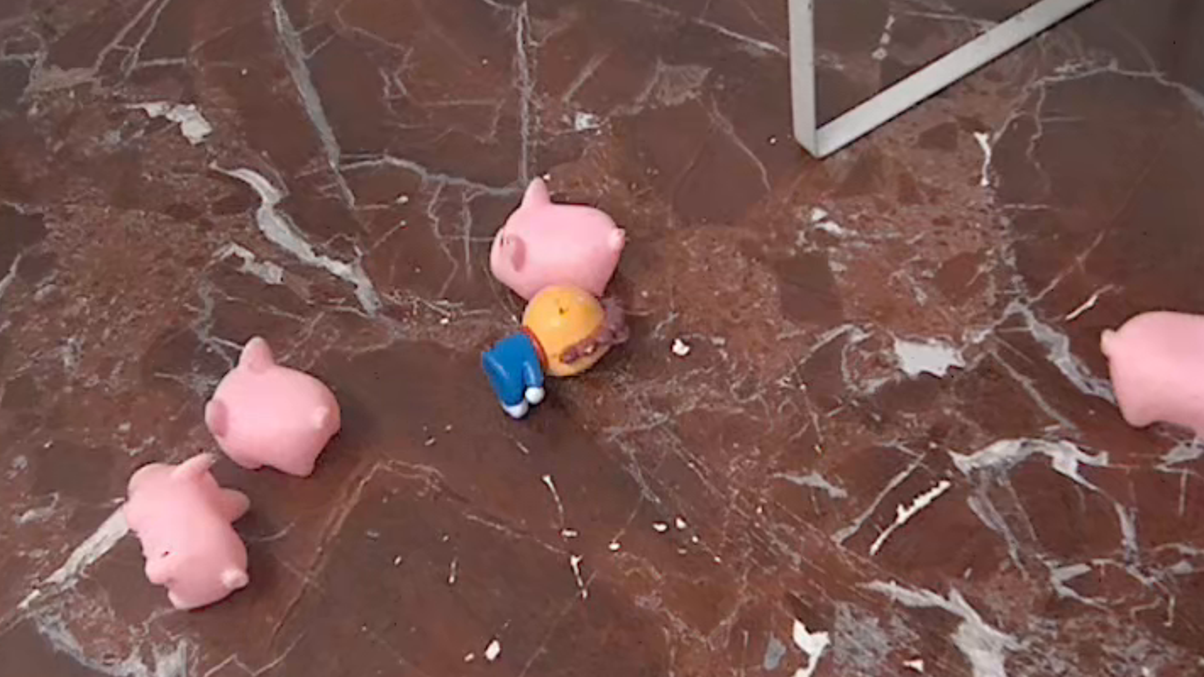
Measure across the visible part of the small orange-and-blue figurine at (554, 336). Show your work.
Real size ≈ 4.7 cm
Endpoints: (491, 385), (611, 294)
Size in the image = √((611 − 491)² + (385 − 294)²) = 151 px
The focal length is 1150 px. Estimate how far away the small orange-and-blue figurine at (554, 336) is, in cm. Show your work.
Depth = focal length × real size / size in the image = 1150 × 4.7 / 151 = 35.8 cm
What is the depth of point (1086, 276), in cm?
37.1
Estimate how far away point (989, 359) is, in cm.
35.8
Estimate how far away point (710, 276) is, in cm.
40.1
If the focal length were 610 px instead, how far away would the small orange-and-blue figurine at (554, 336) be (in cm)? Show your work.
Depth = focal length × real size / size in the image = 610 × 4.7 / 151 = 19.0 cm
